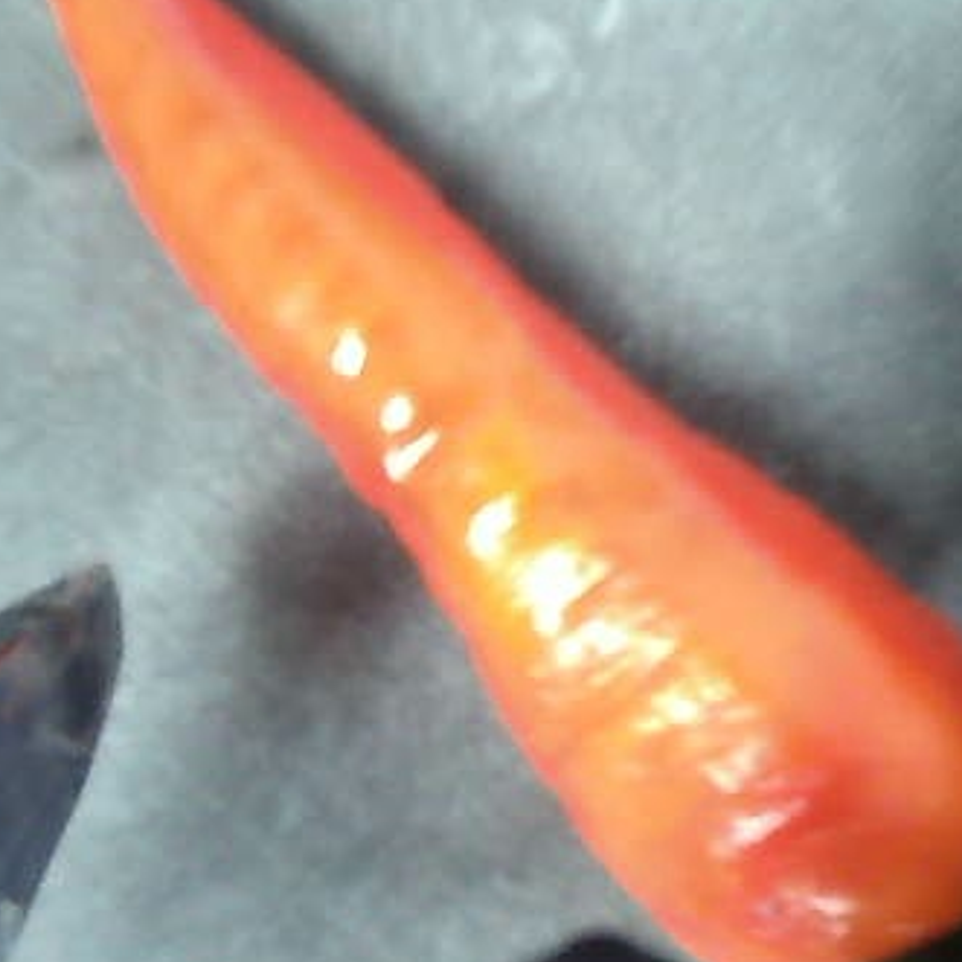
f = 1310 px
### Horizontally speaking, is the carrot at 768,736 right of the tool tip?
Yes.

